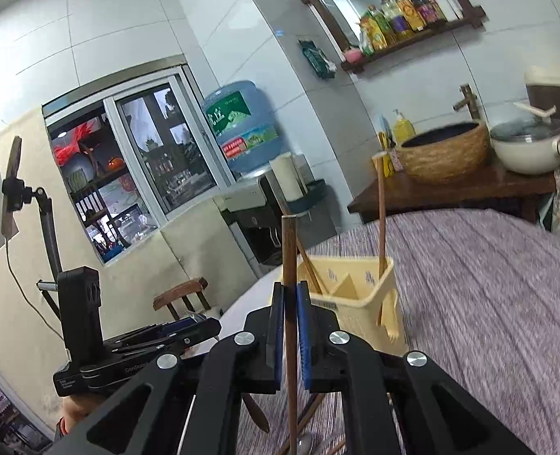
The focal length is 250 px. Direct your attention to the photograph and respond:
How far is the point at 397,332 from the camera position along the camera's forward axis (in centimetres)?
26.2

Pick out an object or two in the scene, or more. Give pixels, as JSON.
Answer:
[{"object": "upright chopstick", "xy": [289, 308]}]

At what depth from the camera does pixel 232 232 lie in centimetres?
120.9

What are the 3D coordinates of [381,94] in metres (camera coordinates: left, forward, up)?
(-0.485, 1.018, 0.645)

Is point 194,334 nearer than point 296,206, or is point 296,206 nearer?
point 194,334

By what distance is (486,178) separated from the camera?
0.561m

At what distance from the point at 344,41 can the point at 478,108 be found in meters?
0.706

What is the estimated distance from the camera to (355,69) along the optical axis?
1.009 meters

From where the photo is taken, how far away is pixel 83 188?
0.908 meters

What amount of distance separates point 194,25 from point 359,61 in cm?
96.3

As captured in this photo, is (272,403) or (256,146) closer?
(272,403)

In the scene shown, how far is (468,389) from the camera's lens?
7.05 inches

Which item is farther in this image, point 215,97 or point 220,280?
point 220,280

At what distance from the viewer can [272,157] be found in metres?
1.032

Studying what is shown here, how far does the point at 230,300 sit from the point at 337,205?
678 millimetres

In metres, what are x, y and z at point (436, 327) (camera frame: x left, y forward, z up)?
(-0.225, 0.290, -0.146)

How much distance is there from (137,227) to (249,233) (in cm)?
55.2

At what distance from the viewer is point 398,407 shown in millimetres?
59
